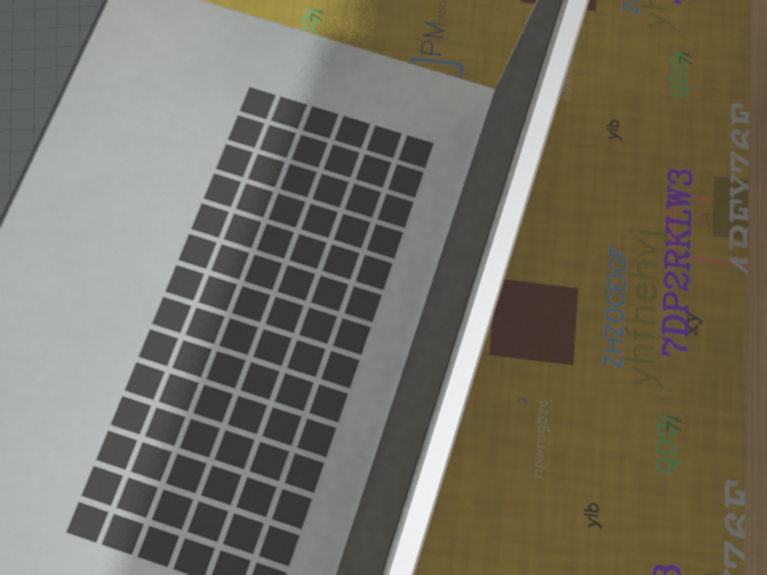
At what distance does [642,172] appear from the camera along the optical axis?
0.592 metres

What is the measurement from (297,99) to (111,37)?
116 millimetres

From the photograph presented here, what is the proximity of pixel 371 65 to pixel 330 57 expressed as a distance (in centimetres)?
2.5

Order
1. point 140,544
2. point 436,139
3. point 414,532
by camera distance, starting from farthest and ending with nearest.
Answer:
point 436,139 → point 140,544 → point 414,532

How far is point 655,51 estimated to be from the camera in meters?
0.617

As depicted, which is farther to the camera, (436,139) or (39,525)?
(436,139)

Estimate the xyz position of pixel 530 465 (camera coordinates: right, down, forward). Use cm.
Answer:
(7.8, 9.4, 54.0)

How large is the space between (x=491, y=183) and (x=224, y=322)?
0.671ft

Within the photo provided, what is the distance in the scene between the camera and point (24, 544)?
50.9cm

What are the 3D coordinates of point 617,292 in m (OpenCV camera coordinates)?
(0.131, 0.003, 0.570)

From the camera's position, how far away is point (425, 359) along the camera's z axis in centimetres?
41.8

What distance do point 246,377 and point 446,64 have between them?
0.732ft

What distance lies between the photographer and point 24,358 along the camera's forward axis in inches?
21.18

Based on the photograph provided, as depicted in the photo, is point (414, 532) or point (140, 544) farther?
point (140, 544)

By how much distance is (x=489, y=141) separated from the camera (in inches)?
19.09

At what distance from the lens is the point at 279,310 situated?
54.8 centimetres

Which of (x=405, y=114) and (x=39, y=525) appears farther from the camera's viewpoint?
(x=405, y=114)

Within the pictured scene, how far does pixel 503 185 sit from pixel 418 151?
0.234 m

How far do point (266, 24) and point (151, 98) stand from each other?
0.080 metres

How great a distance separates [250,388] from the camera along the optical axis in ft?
1.755

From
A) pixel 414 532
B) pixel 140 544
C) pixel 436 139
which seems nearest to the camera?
pixel 414 532

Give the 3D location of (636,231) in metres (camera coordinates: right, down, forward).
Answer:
(0.143, -0.032, 0.581)

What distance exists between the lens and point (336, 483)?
1.713 feet
